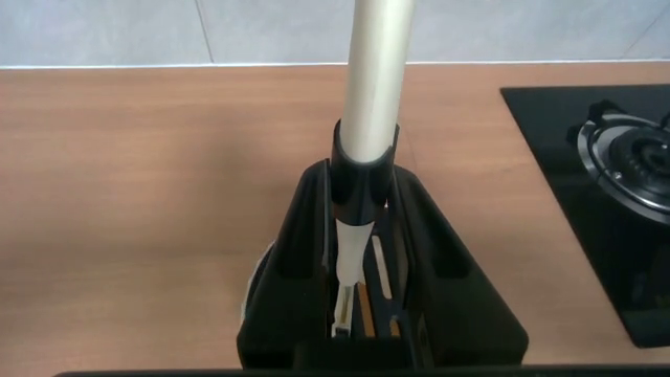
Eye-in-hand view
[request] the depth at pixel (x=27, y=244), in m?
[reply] approximately 0.384 meters
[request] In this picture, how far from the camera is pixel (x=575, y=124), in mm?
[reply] approximately 590 millimeters
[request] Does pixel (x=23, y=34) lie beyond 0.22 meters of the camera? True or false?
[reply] true
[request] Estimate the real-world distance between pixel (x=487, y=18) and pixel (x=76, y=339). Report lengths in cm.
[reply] approximately 74.3 centimeters
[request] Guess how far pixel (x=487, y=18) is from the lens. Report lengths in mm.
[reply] approximately 589 millimeters
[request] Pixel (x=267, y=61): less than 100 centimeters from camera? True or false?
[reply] true
